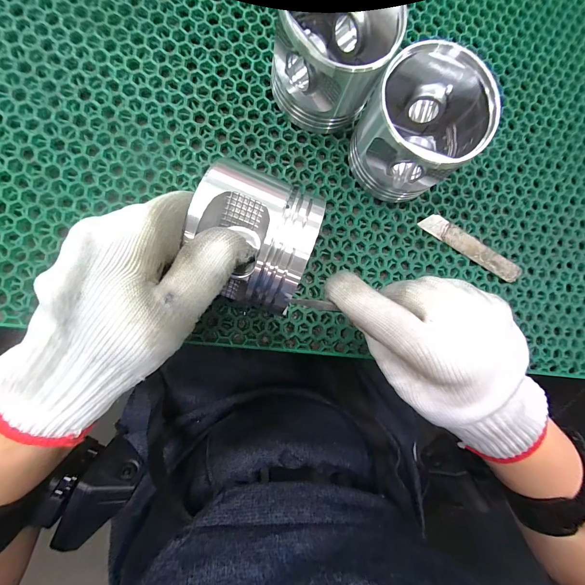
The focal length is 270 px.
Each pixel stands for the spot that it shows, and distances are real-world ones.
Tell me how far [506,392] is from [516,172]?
0.215 m

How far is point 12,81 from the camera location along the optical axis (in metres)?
0.197

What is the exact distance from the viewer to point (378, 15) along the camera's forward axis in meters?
0.180

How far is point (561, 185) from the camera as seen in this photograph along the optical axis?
26.0cm

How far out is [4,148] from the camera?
19.4 centimetres

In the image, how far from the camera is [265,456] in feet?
0.892

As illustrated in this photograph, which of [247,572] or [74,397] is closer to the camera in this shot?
[74,397]

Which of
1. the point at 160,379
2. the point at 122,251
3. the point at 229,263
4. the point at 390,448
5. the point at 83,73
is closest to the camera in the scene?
the point at 122,251

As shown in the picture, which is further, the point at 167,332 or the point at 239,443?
the point at 239,443

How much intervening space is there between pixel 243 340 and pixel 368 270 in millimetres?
119

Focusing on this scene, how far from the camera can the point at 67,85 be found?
0.202 meters

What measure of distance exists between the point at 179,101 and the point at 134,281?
6.83 inches

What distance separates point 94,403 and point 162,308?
5.8cm

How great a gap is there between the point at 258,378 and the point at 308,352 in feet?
0.667

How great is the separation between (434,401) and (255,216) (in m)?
0.144

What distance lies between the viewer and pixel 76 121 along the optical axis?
203 millimetres

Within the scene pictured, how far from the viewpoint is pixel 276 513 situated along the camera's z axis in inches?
8.35

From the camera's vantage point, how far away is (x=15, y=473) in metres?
0.128

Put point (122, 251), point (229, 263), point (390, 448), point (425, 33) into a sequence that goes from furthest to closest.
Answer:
point (390, 448) → point (425, 33) → point (229, 263) → point (122, 251)

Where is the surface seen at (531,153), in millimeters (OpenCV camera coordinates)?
(225, -130, 257)

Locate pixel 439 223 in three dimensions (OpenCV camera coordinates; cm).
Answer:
(12.9, -6.1, 24.0)

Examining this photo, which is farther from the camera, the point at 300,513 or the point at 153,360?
the point at 300,513

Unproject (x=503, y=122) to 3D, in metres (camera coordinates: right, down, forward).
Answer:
(0.197, -0.159, 0.255)
